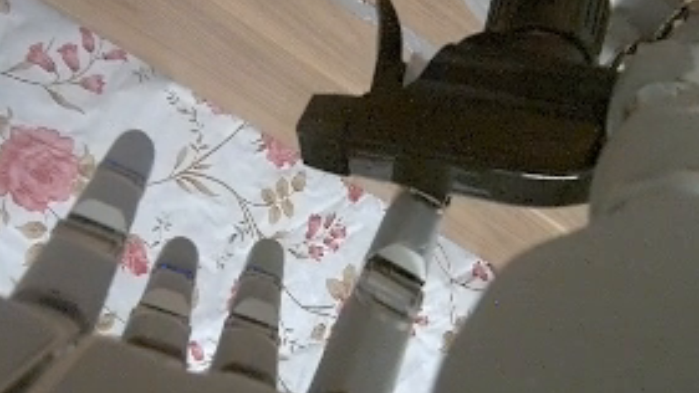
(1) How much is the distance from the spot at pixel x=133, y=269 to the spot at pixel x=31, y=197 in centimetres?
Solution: 11.6
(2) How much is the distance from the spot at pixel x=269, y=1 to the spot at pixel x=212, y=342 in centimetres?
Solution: 33.5
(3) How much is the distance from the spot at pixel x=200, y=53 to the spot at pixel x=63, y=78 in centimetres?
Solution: 14.8
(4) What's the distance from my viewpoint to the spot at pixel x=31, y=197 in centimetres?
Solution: 51.1
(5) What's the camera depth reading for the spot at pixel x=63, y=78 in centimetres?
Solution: 53.8
